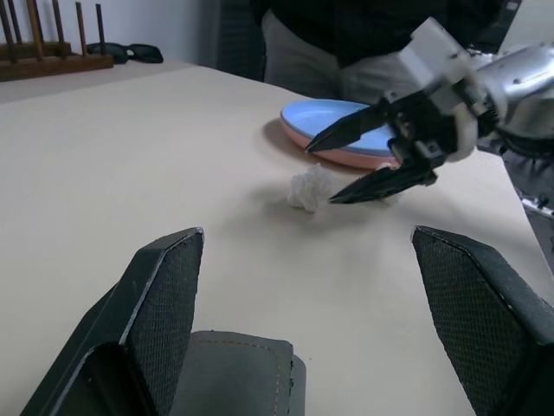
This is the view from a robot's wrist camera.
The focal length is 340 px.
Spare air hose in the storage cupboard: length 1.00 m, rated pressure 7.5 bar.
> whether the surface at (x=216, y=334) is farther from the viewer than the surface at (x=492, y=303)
yes
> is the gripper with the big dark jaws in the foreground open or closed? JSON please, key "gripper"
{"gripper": "open"}
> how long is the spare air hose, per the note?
The spare air hose is 1.00 m long.
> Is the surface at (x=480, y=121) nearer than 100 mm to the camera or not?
no
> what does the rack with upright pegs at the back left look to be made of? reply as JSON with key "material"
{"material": "wood"}
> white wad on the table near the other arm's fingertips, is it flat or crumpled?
crumpled
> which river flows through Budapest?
the Danube
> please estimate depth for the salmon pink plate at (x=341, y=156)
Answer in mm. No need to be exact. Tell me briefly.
I'd say 389 mm.
